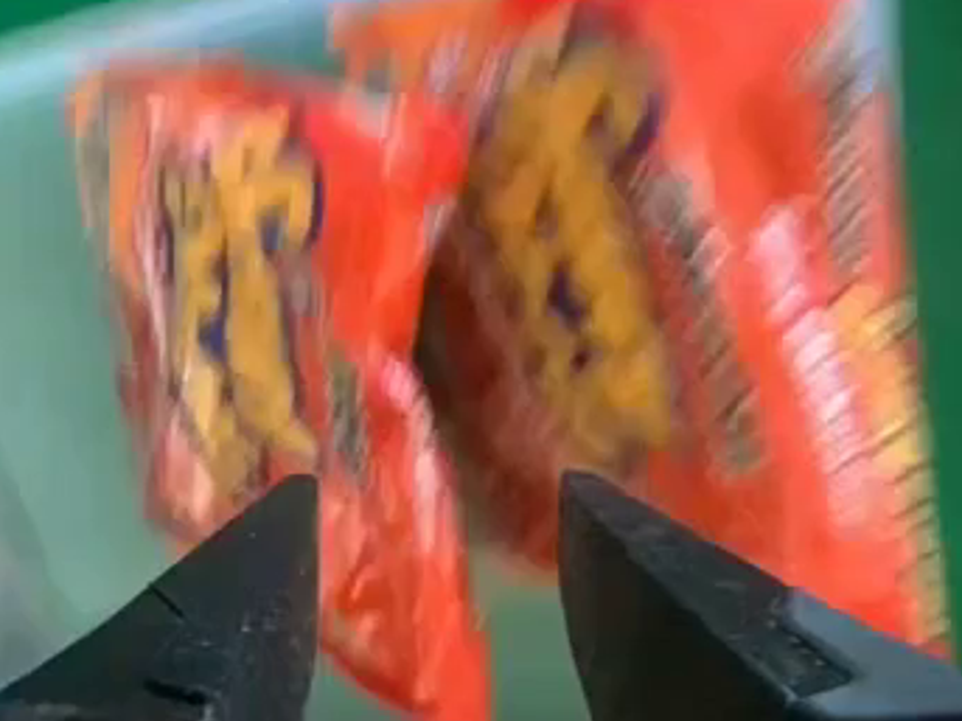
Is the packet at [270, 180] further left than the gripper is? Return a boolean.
True
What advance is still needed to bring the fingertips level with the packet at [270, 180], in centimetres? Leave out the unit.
5.4
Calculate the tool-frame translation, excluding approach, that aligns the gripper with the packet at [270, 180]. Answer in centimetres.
2.8 left, 3.3 up
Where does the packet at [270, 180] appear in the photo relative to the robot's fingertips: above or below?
Above
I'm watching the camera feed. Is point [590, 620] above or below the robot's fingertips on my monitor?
Below
